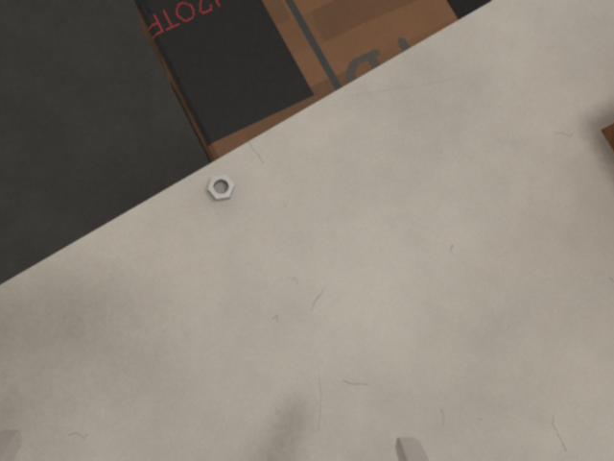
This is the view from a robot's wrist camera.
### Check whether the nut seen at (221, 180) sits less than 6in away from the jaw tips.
Yep

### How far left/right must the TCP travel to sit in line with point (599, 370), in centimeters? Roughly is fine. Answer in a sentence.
The lateral shift required before the jaws line up with point (599, 370) is 15cm right.

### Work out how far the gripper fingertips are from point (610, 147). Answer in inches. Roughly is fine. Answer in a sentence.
Right now, point (610, 147) is 8in from the gripper tips.

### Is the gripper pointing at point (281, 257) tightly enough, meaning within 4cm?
Yep

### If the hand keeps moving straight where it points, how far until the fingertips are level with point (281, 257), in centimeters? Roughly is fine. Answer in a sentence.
Point (281, 257) lies ahead of the gripper tips, along the gripper axis, by 9cm.

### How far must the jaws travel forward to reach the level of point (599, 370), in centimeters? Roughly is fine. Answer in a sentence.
For the fingertips to be even with point (599, 370), the arm must advance 7cm.

